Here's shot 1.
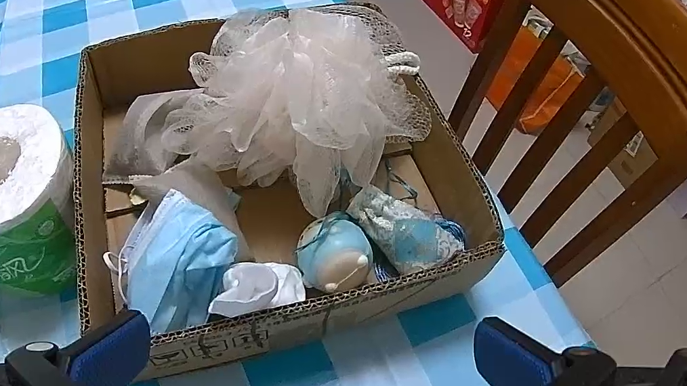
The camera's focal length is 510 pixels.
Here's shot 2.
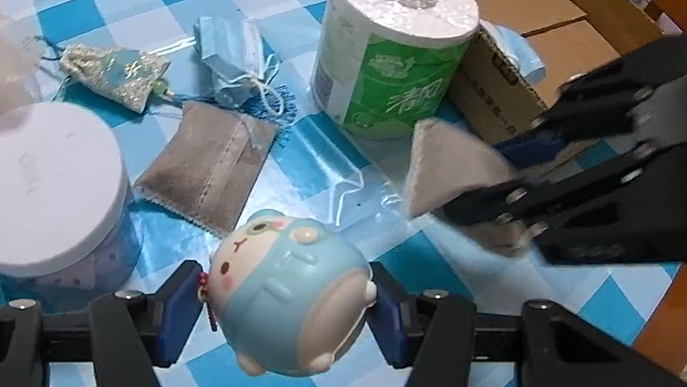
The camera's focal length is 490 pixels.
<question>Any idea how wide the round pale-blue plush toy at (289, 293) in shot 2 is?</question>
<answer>Side to side, the width of the round pale-blue plush toy at (289, 293) in shot 2 is about 4.4 centimeters.</answer>
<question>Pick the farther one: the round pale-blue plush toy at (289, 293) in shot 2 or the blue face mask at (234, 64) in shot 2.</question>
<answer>Ranking the round pale-blue plush toy at (289, 293) in shot 2 and the blue face mask at (234, 64) in shot 2 by depth, the farther comes out as the blue face mask.</answer>
